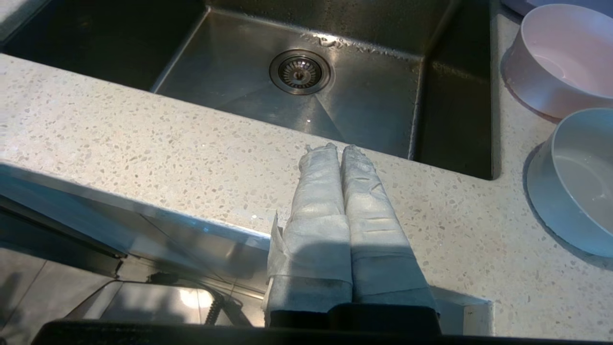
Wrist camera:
depth of the pale blue-grey bowl seen at (574, 180)
1: 79.5 cm 2: 45.8 cm 3: 26.3 cm
3
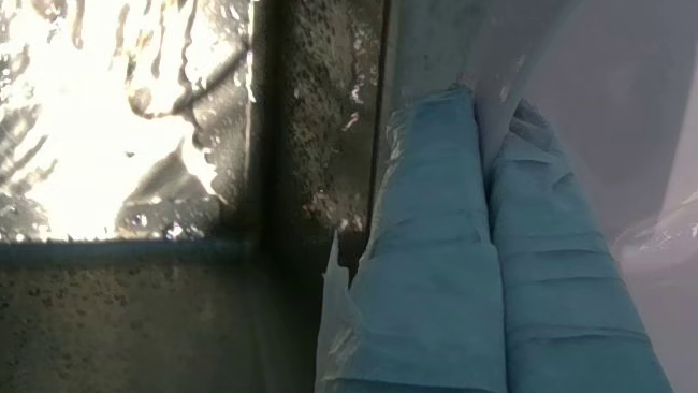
depth of the point at (91, 161)
1: 38.4 cm 2: 20.2 cm
1
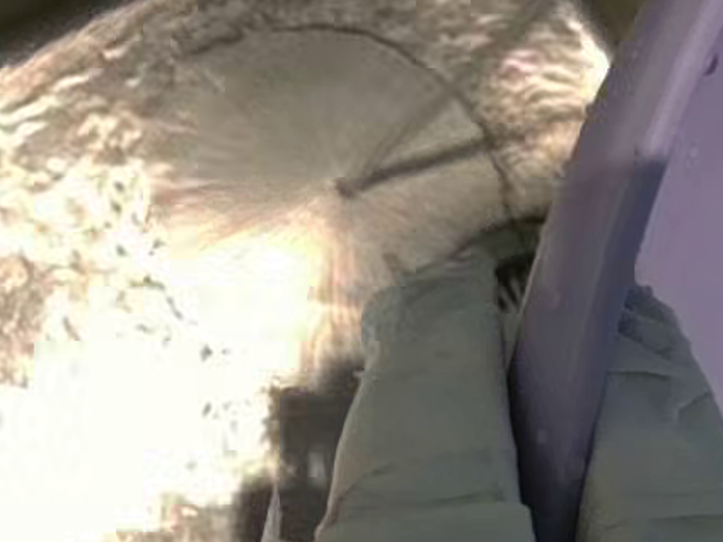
depth of the point at (98, 118)
1: 10.5 cm 2: 110.6 cm 3: 50.4 cm 4: 23.0 cm
3
